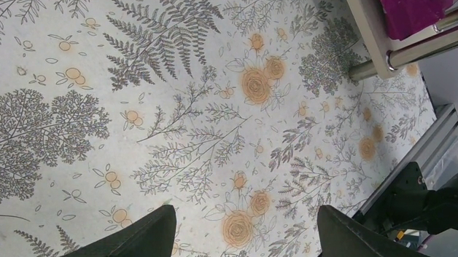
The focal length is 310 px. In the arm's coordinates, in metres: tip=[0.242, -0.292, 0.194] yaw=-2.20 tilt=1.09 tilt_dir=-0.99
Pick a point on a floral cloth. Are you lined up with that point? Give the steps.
Floral cloth: at (138, 100)
Spot straight below the gripper: (142, 204)
Offset right in the image ≈ -0.009 m
Offset up in the image ≈ 0.101 m
Image right, in the arm's axes = (cos(yaw), sin(yaw)) = (cos(-2.20), sin(-2.20)) = (-0.589, -0.808)
Image up, in the arm's axes = (-sin(yaw), cos(yaw)) = (0.808, -0.589)
Move = offset right · image right + offset up · image up = -0.009 · (-0.589, -0.808) + 0.101 · (0.808, -0.589) = (0.087, -0.052) m
Goal = tip + move = (0.242, -0.292) + (0.087, -0.052) = (0.329, -0.344) m
Length of the move = √(0.087² + (-0.052)²) = 0.101 m
Lined up (within 0.02 m)? 0.101 ≥ 0.02, so no
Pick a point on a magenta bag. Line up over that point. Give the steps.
Magenta bag: at (415, 8)
Spot straight below the gripper: (142, 204)
Offset right in the image ≈ 0.277 m
Offset up in the image ≈ 0.235 m
Image right, in the arm's axes = (cos(yaw), sin(yaw)) = (cos(-2.20), sin(-2.20)) = (-0.589, -0.808)
Image up, in the arm's axes = (-sin(yaw), cos(yaw)) = (0.808, -0.589)
Move = offset right · image right + offset up · image up = 0.277 · (-0.589, -0.808) + 0.235 · (0.808, -0.589) = (0.027, -0.362) m
Goal = tip + move = (0.242, -0.292) + (0.027, -0.362) = (0.269, -0.654) m
Length of the move = √(0.027² + (-0.362)²) = 0.363 m
Lined up already (within 0.02 m)? 0.363 ≥ 0.02, so no
